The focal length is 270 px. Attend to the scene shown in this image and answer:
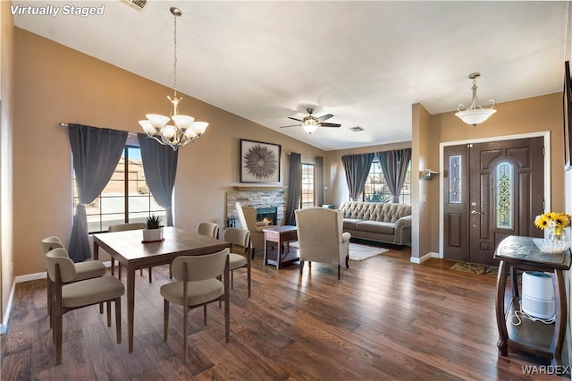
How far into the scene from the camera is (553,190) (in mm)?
3998

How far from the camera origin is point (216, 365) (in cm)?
202

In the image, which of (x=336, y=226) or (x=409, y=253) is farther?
(x=409, y=253)

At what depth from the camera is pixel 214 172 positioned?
5684mm

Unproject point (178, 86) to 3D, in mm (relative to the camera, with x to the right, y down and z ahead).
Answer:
(-1970, -1905, 4910)

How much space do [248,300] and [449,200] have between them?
13.4 feet

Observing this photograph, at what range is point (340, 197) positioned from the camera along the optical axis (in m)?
8.42

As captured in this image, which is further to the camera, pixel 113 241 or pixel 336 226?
pixel 336 226

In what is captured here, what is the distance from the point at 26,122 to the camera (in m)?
3.68

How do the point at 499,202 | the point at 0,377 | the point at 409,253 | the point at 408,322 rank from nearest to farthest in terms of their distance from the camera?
the point at 0,377
the point at 408,322
the point at 499,202
the point at 409,253

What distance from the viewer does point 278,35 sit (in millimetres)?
3100

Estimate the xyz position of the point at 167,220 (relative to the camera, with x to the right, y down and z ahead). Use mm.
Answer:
(-2208, 558, 5004)

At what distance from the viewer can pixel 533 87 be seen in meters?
3.90

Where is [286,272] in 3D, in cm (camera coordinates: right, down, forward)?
(1, 128, 421)

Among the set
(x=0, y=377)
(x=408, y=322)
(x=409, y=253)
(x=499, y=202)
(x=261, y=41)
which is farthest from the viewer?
(x=409, y=253)

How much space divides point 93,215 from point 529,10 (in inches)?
241

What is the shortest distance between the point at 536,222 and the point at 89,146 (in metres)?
5.73

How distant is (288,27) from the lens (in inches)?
116

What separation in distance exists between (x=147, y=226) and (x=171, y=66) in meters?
2.74

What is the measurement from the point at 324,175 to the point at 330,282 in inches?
205

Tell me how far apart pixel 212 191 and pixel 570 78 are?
5.29 metres

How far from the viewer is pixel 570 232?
7.39 ft

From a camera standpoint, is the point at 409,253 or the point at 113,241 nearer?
the point at 113,241
